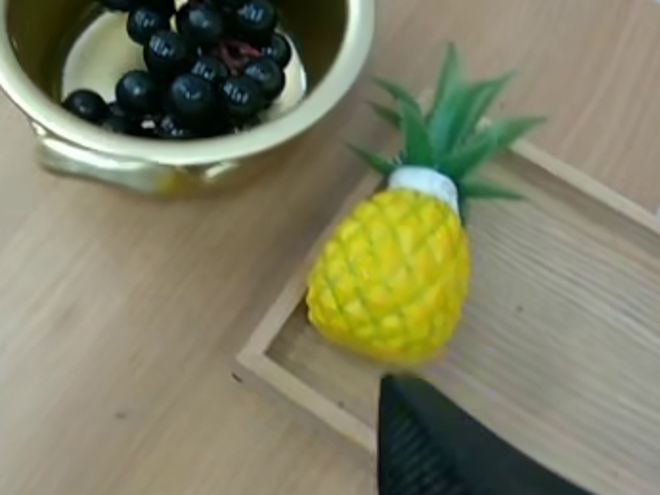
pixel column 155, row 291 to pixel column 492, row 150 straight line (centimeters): 15.4
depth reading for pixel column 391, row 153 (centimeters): 35.6
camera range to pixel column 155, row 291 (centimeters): 32.1
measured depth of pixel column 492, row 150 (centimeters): 30.7
